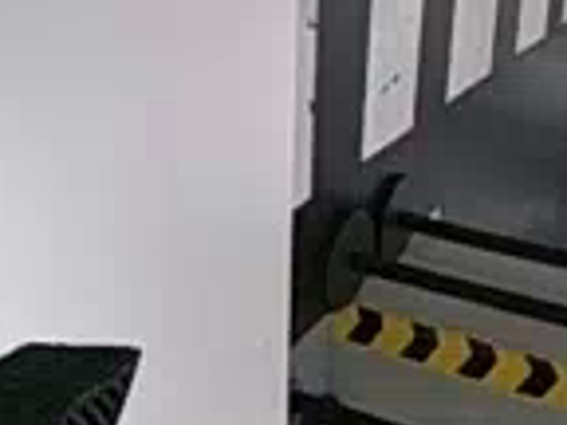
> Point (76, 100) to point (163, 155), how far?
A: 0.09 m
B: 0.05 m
A
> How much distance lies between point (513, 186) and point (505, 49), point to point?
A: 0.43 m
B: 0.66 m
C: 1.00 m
C
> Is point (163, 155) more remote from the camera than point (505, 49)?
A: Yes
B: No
B
